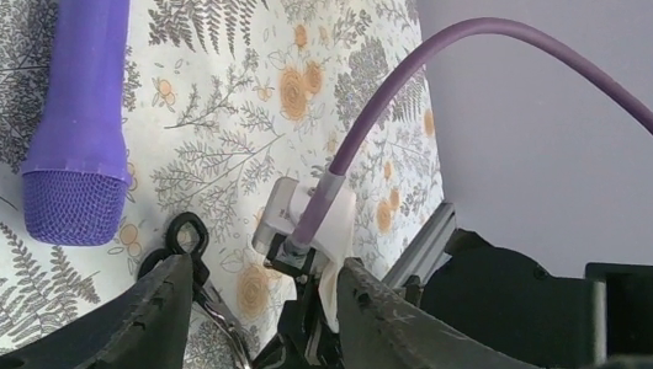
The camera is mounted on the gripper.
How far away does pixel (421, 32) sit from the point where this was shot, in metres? Approx. 0.781 m
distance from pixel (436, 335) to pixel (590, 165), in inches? Approx. 29.8 in
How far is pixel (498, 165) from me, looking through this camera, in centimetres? Approx. 81.6 cm
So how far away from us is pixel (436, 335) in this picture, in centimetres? Approx. 9.1 cm
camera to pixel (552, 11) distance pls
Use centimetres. Approx. 71.5 cm
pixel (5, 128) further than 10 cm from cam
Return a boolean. True
